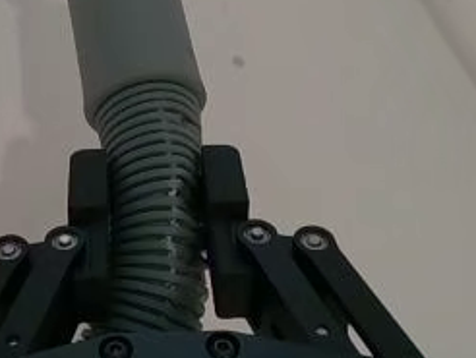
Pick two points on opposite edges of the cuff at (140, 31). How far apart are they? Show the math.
Physical size: about 2.7 cm
Edge pixels: (76, 43), (187, 23)
Size in the image = sqrt((187 - 76)^2 + (43 - 23)^2) = 113 px
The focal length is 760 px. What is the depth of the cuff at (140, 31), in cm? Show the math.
Distance from the camera = focal length * physical size / size in the image = 760 * 2.7 / 113 = 18.2 cm
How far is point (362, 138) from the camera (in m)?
0.383
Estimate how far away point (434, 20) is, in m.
0.447
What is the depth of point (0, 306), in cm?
14.2
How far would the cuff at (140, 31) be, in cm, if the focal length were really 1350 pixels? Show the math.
Distance from the camera = focal length * physical size / size in the image = 1350 * 2.7 / 113 = 32.3 cm
